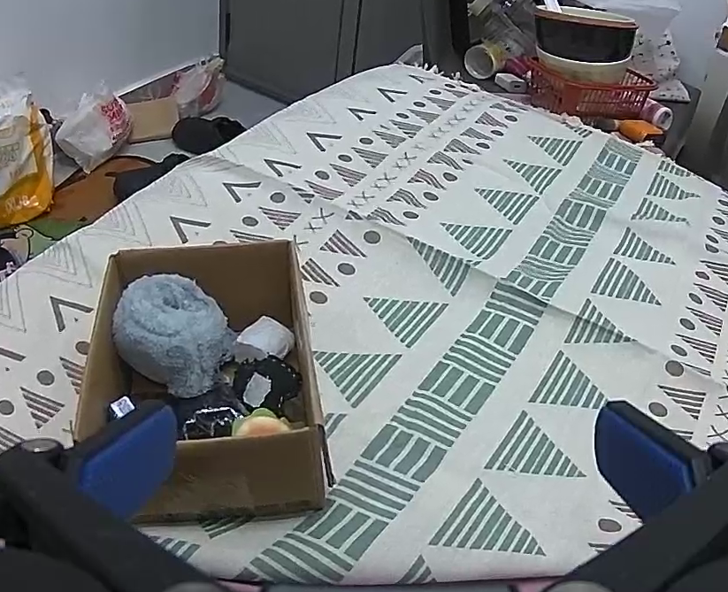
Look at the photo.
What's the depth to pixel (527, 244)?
694 mm
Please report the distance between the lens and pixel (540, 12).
880 mm
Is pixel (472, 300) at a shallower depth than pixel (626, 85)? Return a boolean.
True
